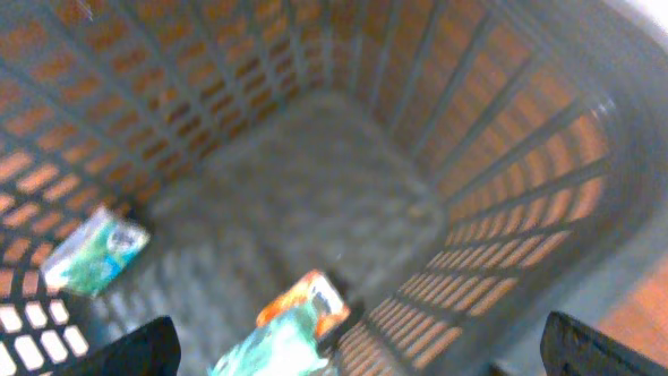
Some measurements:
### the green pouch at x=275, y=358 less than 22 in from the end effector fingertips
Yep

